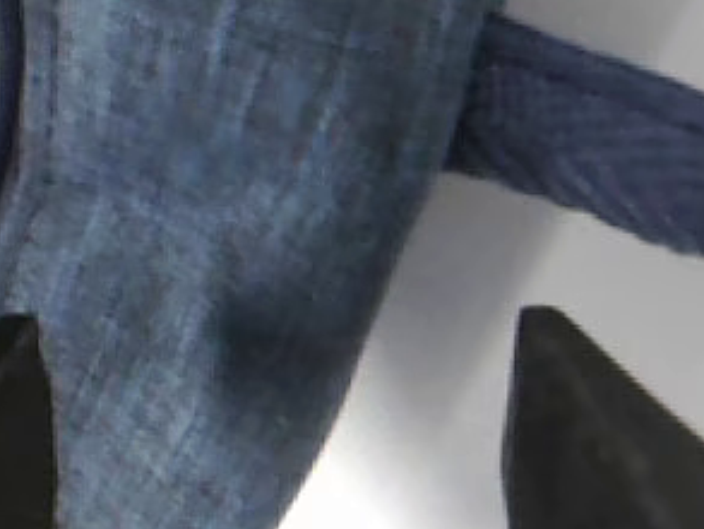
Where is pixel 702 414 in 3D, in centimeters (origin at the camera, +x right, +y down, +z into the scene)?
(4.8, 2.0, 17.0)

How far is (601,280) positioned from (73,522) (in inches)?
3.34

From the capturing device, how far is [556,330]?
11.2 centimetres

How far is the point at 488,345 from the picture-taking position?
0.201 metres

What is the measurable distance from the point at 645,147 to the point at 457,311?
96 millimetres

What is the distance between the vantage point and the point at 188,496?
0.451 feet

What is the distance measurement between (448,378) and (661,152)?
10.5cm

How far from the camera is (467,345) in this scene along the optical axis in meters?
0.206

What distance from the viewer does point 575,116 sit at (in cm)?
11.2

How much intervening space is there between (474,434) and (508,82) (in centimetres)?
10.8

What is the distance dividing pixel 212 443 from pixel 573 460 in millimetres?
49

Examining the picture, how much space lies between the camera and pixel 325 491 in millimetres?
254

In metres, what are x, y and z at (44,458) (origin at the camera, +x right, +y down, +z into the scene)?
(-0.030, 0.018, 0.114)

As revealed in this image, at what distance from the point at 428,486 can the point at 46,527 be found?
0.118 m

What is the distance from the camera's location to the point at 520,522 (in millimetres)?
114

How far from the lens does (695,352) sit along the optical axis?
16.9 cm

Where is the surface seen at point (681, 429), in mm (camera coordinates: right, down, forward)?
(26, 13, 97)

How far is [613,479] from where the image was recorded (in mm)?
90
